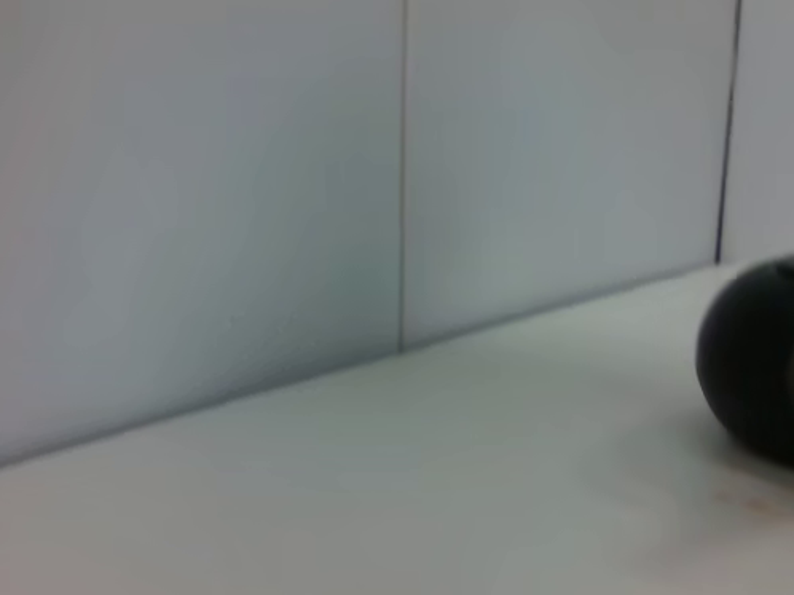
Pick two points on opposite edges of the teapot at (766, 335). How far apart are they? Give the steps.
True size ~ 9.0 cm
Edge pixels: (766, 262), (766, 458)
Apparent size = 458 - 262 = 196 px
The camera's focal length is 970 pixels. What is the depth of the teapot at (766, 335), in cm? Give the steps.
Depth = focal length * true size / apparent size = 970 * 9.0 / 196 = 44.5 cm
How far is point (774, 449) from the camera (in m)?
0.431
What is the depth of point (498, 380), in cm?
58.1
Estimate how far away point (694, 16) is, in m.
0.812
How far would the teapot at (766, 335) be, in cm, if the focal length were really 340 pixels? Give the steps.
Depth = focal length * true size / apparent size = 340 * 9.0 / 196 = 15.6 cm
